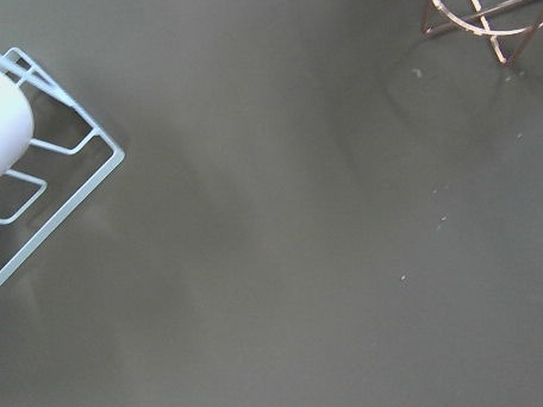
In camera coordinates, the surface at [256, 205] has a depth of 39.7 centimeters.
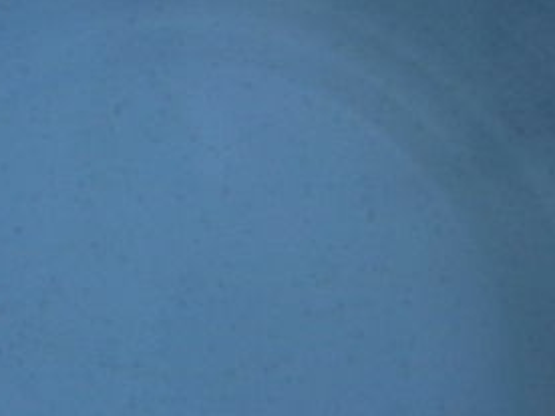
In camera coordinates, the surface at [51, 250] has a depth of 18.3 centimeters.
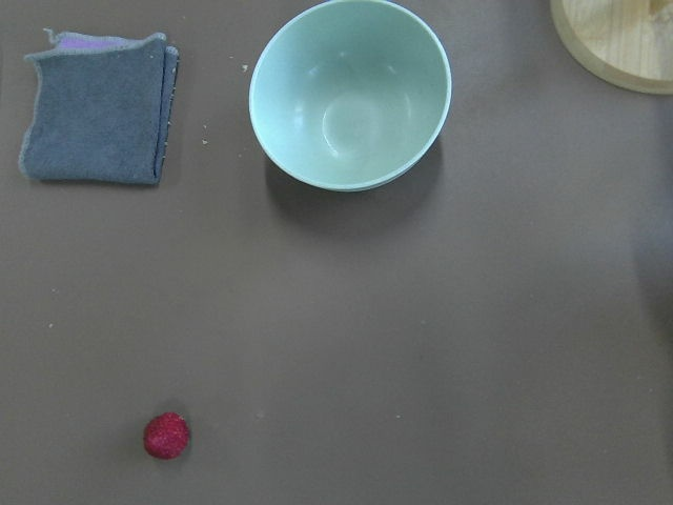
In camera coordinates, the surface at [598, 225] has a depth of 33.3 centimeters.
